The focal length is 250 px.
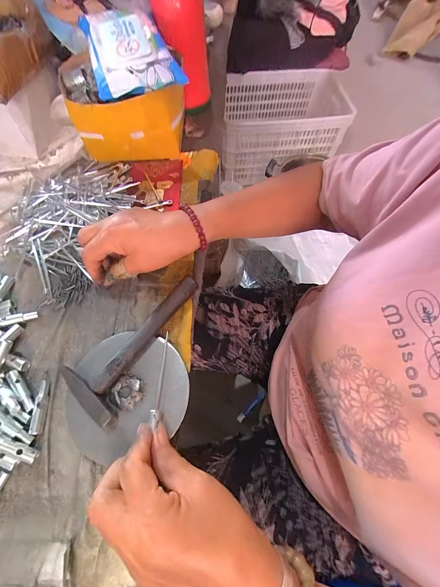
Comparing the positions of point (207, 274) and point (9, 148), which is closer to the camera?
point (9, 148)

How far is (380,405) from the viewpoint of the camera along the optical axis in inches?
8.85

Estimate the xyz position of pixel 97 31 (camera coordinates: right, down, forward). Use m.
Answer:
(-0.167, -0.357, 0.335)

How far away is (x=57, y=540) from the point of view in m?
0.217

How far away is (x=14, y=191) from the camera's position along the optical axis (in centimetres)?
38.7

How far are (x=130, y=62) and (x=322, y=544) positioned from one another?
66.8cm

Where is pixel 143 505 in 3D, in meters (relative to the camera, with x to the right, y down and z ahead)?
(-0.054, 0.149, 0.173)

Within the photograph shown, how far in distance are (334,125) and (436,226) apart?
46.51 inches

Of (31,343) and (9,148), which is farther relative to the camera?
(9,148)

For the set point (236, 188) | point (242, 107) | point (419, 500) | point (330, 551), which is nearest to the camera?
point (419, 500)

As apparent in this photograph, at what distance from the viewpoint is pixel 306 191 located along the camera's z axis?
13.01 inches

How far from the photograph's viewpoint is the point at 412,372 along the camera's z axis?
0.201 metres

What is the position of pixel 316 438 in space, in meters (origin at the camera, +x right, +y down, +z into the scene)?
(0.124, 0.187, 0.322)

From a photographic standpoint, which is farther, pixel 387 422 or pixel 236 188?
pixel 236 188

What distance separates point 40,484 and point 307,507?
1.069 feet

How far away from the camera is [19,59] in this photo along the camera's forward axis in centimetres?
33.0

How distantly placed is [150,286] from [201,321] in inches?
5.19

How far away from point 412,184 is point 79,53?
20.06 inches

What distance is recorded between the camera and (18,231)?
1.155ft

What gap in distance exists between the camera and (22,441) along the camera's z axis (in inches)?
9.51

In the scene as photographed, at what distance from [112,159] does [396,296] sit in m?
0.453

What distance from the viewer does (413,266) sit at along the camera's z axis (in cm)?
21.0

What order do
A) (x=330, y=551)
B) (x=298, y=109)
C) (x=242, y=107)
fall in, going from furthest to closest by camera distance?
(x=298, y=109) → (x=242, y=107) → (x=330, y=551)
